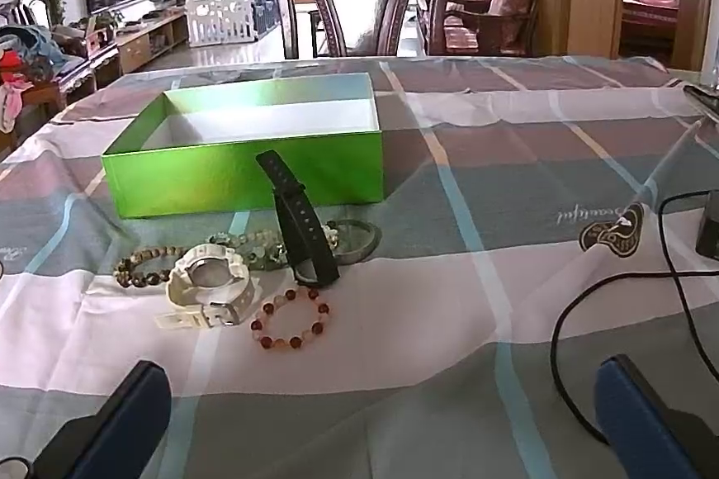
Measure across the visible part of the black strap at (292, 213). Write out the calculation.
Real span ≈ 11.3 cm
Opposite edges: (267, 150), (322, 288)
Span in the image = √((322 − 267)² + (288 − 150)²) = 149 px
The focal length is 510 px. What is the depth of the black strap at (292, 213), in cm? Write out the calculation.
Depth = focal length × real span / span in the image = 510 × 11.3 / 149 = 38.7 cm
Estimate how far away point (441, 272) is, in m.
0.397
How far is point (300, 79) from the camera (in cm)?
61.7
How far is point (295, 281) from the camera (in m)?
0.391
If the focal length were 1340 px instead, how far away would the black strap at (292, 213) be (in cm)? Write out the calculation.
Depth = focal length × real span / span in the image = 1340 × 11.3 / 149 = 101.6 cm
